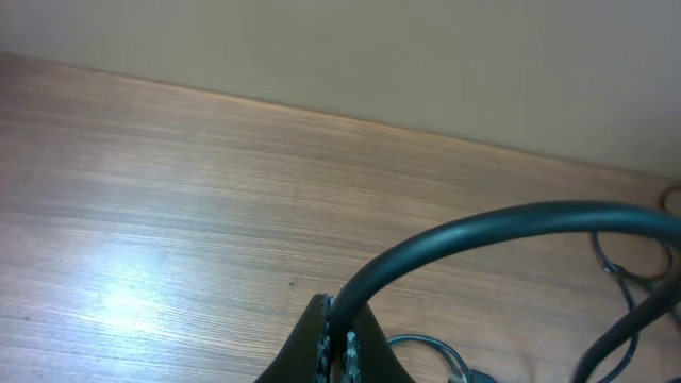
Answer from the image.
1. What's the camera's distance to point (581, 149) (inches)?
Roughly 22.6 in from the viewpoint.
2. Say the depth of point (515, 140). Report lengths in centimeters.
57.9 cm or so.
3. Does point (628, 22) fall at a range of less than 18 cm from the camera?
No
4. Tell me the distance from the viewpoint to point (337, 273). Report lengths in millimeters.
451 mm.
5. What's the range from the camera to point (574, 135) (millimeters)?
The camera is 551 mm from point (574, 135).
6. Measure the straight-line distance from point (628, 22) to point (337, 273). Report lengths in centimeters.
Best guess: 45.4 cm.
